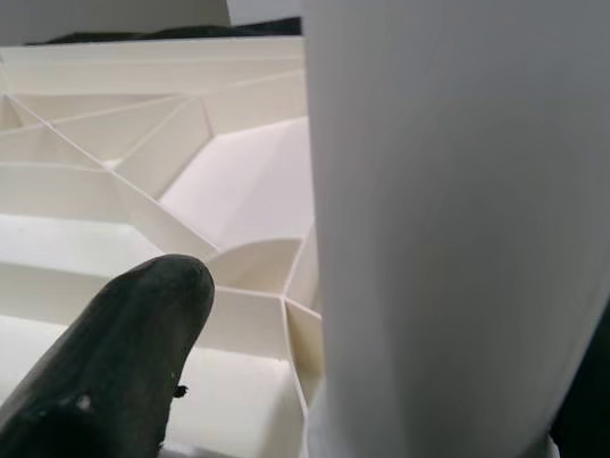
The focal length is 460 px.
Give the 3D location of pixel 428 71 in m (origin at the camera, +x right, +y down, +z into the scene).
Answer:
(0.013, -0.016, 0.046)

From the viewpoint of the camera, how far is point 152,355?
0.068m

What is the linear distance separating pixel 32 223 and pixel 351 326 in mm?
241

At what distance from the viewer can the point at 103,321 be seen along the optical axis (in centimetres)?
6.7

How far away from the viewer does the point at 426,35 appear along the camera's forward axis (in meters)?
0.045

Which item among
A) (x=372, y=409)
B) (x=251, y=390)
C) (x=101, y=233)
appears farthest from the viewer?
(x=101, y=233)

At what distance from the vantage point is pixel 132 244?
8.77 inches

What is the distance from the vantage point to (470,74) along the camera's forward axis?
0.046 metres

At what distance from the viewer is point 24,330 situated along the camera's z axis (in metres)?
0.181

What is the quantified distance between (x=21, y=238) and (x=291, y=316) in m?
0.173

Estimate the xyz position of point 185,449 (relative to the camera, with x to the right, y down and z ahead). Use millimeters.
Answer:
(-25, 46, 96)

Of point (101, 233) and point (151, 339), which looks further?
point (101, 233)

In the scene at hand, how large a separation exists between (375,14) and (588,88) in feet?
0.075

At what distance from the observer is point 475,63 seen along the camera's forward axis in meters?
0.045

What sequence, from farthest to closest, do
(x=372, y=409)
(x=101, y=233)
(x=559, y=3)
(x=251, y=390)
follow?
(x=101, y=233) → (x=251, y=390) → (x=372, y=409) → (x=559, y=3)

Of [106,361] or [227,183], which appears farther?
[227,183]

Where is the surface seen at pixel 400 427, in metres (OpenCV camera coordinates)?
(0.013, 0.027, 0.062)

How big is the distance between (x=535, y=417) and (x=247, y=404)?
0.096 metres

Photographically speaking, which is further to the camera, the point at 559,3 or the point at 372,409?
the point at 372,409

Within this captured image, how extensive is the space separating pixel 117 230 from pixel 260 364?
0.127 m

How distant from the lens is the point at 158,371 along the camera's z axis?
6.8cm

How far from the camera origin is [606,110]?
0.154 ft
